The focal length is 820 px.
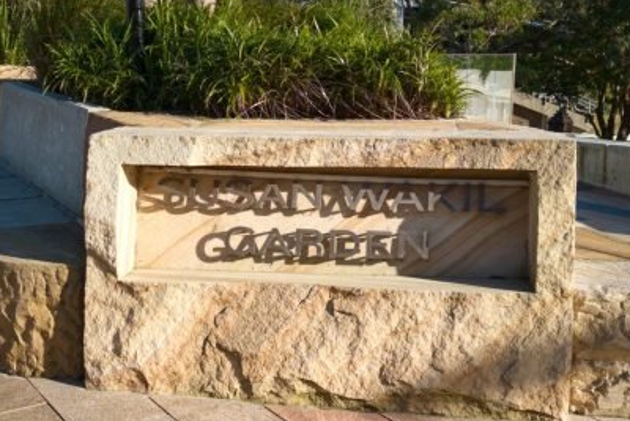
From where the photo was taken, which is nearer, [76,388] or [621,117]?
[76,388]

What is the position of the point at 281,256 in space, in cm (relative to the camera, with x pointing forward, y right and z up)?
(397, -16, -22)

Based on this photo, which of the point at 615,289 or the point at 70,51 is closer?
the point at 615,289

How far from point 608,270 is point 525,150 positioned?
905 mm

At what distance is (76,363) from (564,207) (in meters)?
2.41

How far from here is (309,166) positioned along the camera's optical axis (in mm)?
3757

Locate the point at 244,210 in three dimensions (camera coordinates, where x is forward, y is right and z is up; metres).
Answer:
(3.96, -0.34, 0.00)

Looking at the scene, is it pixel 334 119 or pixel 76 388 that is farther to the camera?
pixel 334 119

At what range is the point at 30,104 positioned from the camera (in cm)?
607

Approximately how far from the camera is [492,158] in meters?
3.61

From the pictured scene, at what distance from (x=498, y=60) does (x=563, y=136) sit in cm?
1200

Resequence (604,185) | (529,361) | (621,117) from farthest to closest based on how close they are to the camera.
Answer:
(621,117)
(604,185)
(529,361)

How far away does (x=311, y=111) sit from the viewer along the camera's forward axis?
5068 millimetres

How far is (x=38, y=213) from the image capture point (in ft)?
16.5

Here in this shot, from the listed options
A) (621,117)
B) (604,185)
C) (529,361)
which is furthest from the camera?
(621,117)

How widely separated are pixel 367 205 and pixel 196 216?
84 cm

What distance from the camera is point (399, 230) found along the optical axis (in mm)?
3898

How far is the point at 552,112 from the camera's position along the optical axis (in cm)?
3030

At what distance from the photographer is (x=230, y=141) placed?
12.3 feet

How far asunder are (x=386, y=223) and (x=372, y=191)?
0.17 meters

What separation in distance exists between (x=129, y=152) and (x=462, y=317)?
5.54ft

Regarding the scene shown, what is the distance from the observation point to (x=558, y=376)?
12.1 feet

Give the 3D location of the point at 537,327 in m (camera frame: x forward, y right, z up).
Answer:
(3.67, 1.00, -0.52)
